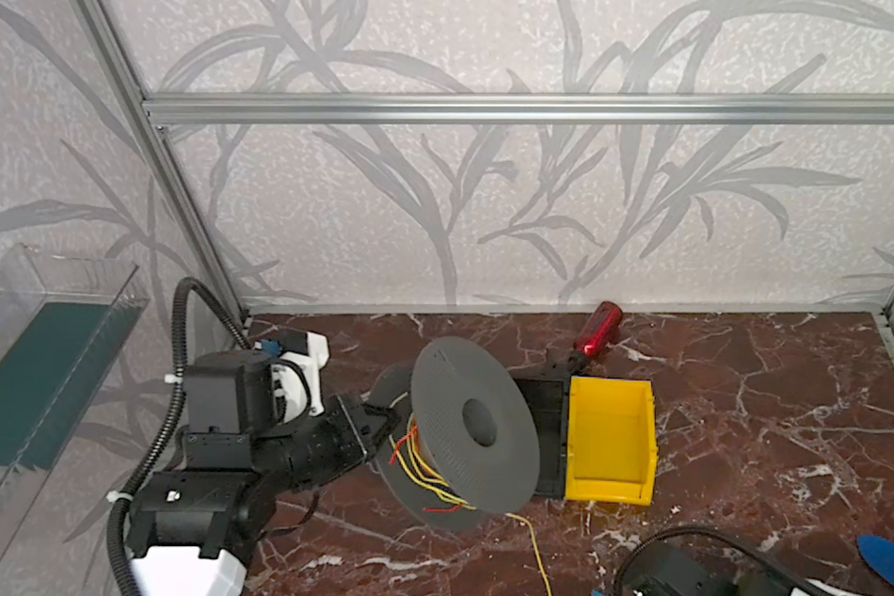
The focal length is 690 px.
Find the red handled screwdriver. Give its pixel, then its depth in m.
(604, 324), 1.167 m
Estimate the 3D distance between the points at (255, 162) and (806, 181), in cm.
85.2
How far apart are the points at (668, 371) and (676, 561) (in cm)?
53.9
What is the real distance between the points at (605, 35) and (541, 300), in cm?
48.6
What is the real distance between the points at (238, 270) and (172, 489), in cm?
80.7
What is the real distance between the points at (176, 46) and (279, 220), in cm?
29.2
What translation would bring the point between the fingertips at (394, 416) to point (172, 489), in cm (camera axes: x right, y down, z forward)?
-10.8, 3.5, -23.8
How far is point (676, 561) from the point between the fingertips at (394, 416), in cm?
31.8
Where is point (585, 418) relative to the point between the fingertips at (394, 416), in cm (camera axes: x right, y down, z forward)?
22.5, 2.6, 34.9
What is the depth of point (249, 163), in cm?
105.0
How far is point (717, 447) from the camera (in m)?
1.056
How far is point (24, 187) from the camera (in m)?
0.778
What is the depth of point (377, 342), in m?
1.198
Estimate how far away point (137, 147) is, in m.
0.981
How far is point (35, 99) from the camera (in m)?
0.792
